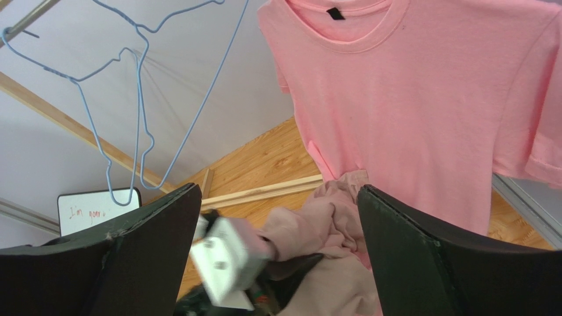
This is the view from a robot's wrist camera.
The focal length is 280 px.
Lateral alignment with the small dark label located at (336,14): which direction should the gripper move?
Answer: right
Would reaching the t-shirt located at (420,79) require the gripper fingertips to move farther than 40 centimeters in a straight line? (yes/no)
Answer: no
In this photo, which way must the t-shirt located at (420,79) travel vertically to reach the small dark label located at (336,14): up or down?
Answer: up
